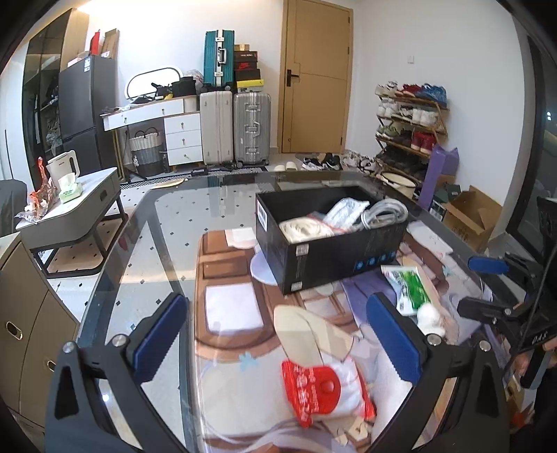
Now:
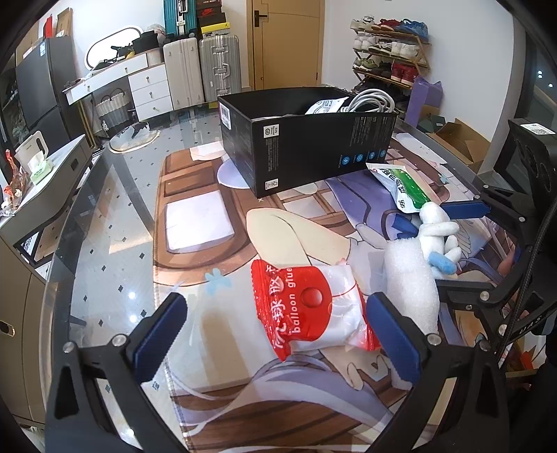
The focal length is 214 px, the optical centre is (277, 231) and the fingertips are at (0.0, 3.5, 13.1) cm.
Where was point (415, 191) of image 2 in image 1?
[416, 292]
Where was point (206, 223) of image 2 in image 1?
[240, 312]
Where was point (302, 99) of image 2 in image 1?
[328, 197]
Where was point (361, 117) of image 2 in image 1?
[376, 231]
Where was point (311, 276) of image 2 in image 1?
[326, 373]
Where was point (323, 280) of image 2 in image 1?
[335, 375]
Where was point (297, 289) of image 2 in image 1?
[316, 382]
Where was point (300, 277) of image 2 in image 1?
[318, 374]
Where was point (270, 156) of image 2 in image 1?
[298, 267]
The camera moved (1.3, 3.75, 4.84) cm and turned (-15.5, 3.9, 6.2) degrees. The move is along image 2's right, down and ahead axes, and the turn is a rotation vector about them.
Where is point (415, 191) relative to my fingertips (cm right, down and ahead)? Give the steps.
In image 1: (416, 292)
Lens distortion: too large to triangulate
Depth by eye ≈ 19.5 cm
Right of the camera ≈ 15.0 cm
Down from the camera ≈ -4.4 cm
Offset = (right, down, depth) - fingertips = (15.0, -4.4, 19.5) - (0.0, 3.5, 13.1) = (15.0, -7.9, 6.4) cm
Between the fingers? no
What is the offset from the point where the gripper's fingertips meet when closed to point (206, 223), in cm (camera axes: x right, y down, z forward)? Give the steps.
In image 1: (240, 312)
Lens distortion: too large to triangulate
Depth by eye ≈ 17.5 cm
Right of the camera ≈ -6.0 cm
Down from the camera ≈ -0.7 cm
Offset = (right, down, depth) - fingertips = (-6.0, -0.7, 17.5) - (0.0, 3.5, 13.1) = (-6.0, -4.2, 4.4) cm
Between the fingers? no
